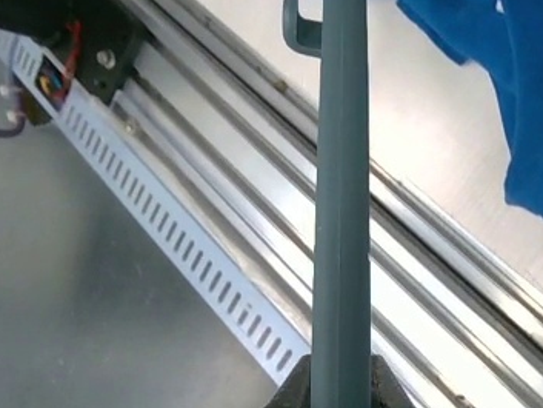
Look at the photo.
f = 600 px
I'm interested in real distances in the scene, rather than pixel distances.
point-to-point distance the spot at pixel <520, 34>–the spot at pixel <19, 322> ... 52.0 cm.
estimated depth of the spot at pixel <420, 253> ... 32.5 cm.
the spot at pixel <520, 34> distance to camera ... 24.3 cm.
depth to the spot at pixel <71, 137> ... 53.3 cm.
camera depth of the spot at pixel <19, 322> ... 59.4 cm.
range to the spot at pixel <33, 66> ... 57.0 cm.
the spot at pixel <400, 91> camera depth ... 33.7 cm.
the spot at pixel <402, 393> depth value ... 10.5 cm.
